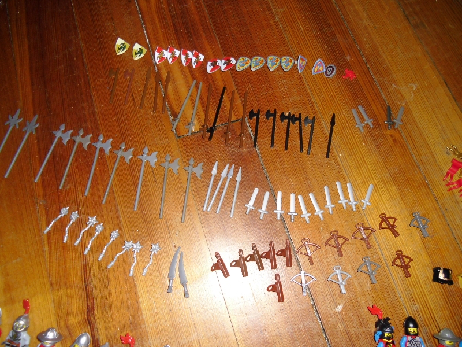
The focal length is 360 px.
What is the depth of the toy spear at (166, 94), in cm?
42.9
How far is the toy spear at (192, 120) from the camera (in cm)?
41.3
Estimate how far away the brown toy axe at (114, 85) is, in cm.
43.0
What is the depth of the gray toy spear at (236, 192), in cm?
38.4
